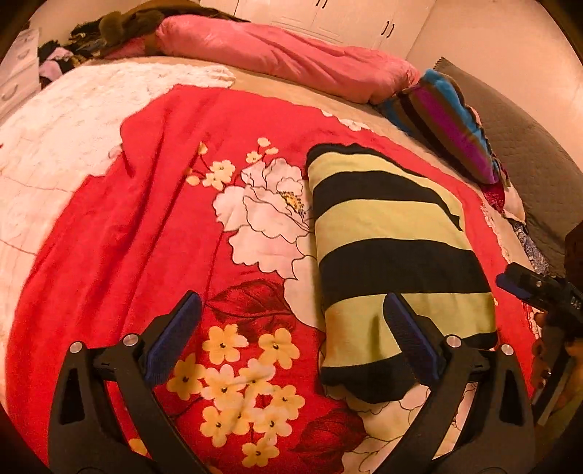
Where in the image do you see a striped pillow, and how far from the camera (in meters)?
[448,123], 0.532 meters

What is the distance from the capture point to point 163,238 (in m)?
0.156

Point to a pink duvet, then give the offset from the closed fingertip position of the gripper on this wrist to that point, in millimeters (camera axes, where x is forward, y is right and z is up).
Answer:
(291, 58), offset (392, 0, 552)

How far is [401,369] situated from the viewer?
0.099m

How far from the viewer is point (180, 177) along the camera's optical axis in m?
0.195

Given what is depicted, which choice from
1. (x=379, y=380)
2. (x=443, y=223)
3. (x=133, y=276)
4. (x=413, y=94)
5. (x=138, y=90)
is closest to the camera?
(x=379, y=380)

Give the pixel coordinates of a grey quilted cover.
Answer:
(539,175)

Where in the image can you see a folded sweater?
(394,255)

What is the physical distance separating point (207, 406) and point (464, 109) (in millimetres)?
872

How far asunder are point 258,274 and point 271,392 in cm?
8.9

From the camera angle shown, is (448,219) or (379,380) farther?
(448,219)

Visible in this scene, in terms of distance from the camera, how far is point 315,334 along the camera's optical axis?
6.11 inches

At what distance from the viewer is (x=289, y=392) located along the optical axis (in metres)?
0.121

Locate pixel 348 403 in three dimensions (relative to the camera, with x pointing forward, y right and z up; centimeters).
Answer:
(12.5, 4.1, -12.5)

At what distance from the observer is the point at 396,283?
134 millimetres

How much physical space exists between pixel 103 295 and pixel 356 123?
48.6 cm

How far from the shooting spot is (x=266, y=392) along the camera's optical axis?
0.381ft

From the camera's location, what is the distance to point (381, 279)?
0.447 ft

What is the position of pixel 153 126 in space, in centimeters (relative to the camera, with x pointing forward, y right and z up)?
(20.2, -15.9, 12.3)

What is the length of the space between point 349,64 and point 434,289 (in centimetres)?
72.5

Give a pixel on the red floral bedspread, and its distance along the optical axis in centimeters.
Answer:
(145, 237), 14.7 centimeters

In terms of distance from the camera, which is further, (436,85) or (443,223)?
(436,85)
